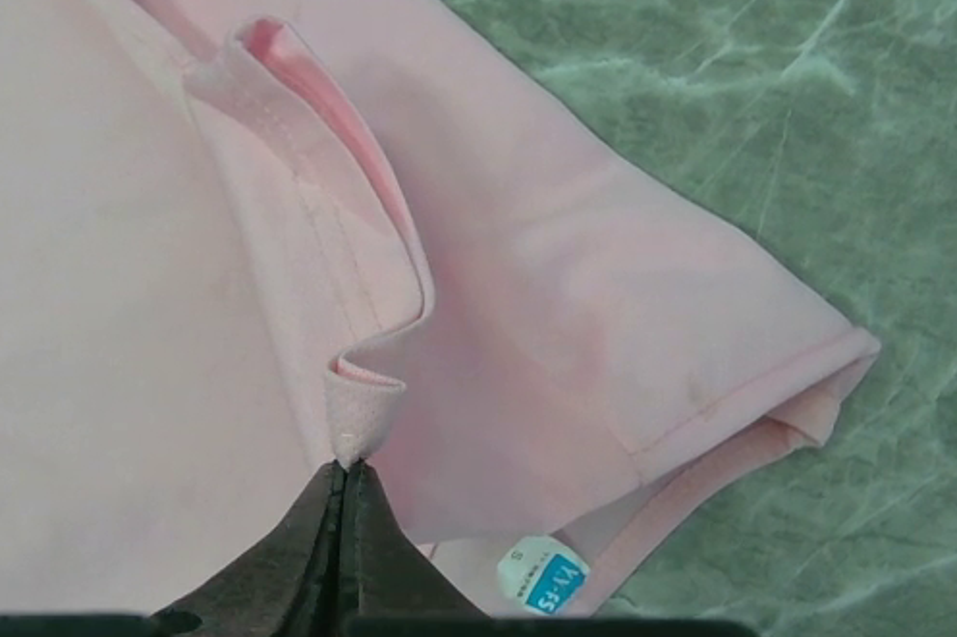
compared to the pink collar, is the blue label closer to or farther from the camera?

farther

Toward which side of the frame must the blue label be moved to get to the pink collar? Say left or right.

left

Moving the pink collar toward the blue label: up or down, as seen in the picture?

down

For grasp planning: is the width of the blue label less than 0.05m? Yes or no?

Yes.

